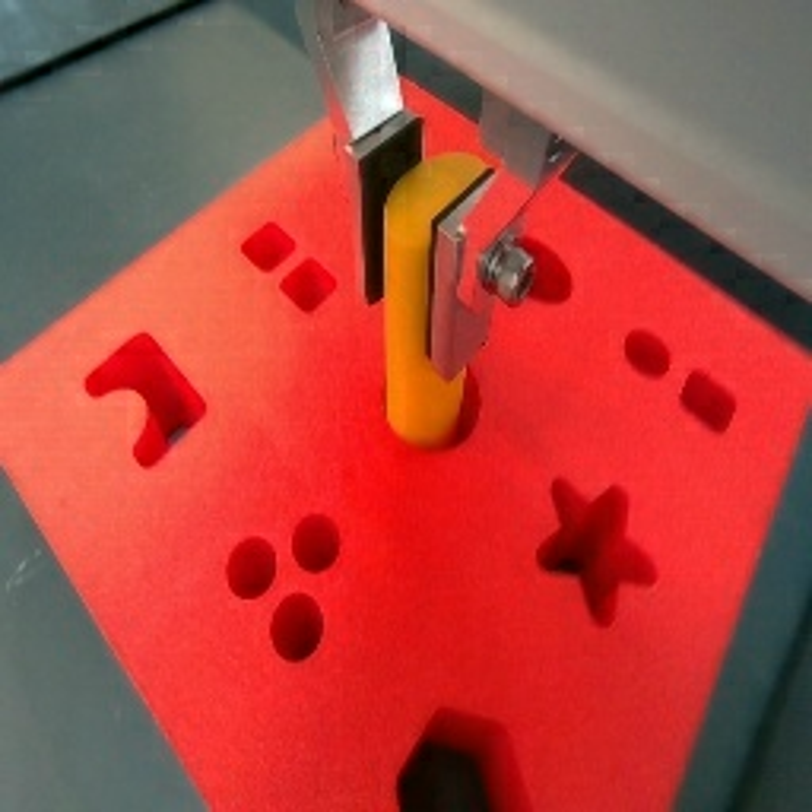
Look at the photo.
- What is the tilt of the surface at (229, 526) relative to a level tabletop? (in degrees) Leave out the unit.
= 0
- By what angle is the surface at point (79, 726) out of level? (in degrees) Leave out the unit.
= 0
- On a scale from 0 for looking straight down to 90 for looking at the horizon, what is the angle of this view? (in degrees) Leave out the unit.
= 35
